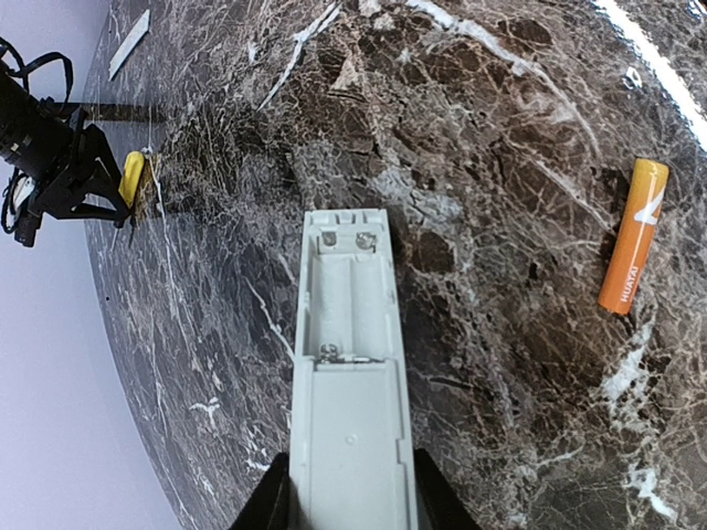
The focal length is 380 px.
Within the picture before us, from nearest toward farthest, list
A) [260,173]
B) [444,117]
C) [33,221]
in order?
[444,117] → [260,173] → [33,221]

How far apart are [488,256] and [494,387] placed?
0.153 feet

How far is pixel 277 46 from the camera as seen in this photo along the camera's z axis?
176mm

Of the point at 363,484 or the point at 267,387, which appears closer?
the point at 363,484

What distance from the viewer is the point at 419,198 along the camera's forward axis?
0.443 ft

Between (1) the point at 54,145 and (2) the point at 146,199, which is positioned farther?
(2) the point at 146,199

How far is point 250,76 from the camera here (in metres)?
0.194

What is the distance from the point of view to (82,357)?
515mm

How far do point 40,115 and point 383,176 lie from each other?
0.286 meters

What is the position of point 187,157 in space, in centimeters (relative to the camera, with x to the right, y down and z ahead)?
(-11.5, -8.0, 25.3)

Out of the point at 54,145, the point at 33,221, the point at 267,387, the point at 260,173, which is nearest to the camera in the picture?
the point at 260,173

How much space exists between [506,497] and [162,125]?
34.3cm

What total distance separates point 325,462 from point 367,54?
14.7 cm

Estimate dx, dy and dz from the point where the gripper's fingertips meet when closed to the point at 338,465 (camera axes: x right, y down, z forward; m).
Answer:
(-0.004, -0.009, -0.015)

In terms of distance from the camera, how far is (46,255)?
0.533 metres

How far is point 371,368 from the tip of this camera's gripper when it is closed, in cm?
2.9

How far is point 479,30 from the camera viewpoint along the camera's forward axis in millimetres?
108

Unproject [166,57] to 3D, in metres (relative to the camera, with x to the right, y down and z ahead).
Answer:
(-0.156, -0.183, 0.273)

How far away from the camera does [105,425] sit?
493 millimetres

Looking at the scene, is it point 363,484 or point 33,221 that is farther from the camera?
point 33,221

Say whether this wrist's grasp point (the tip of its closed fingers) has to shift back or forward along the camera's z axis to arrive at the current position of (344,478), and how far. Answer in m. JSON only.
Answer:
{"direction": "back", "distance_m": 0.017}

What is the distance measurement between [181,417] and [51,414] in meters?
0.327

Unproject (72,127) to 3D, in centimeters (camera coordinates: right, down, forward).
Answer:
(-24.4, -12.5, 26.4)

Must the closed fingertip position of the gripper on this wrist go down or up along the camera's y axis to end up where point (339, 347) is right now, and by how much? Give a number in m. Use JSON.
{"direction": "up", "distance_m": 0.032}

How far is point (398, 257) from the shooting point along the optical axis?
0.145 m

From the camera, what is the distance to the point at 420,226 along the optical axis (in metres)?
0.136

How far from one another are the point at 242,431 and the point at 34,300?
0.516m
